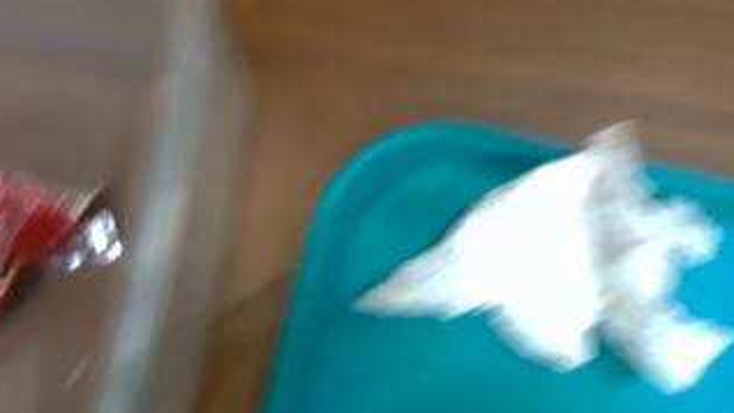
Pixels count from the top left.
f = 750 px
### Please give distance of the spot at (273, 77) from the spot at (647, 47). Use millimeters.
149 millimeters

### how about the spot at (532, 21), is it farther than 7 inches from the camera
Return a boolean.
True

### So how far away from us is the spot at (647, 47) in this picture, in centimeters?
29.0 centimeters

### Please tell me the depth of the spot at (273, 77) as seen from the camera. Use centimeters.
30.4 centimeters

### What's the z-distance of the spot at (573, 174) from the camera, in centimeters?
25.0 centimeters

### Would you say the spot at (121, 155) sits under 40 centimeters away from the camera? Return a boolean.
True

